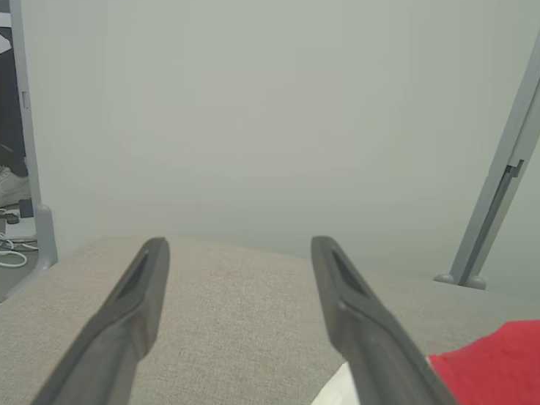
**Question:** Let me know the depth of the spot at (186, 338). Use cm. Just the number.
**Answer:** 31.8

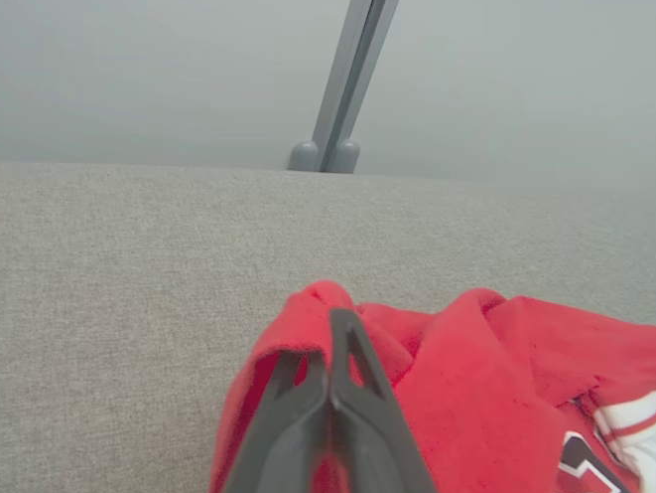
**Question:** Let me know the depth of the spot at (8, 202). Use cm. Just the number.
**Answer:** 29.1

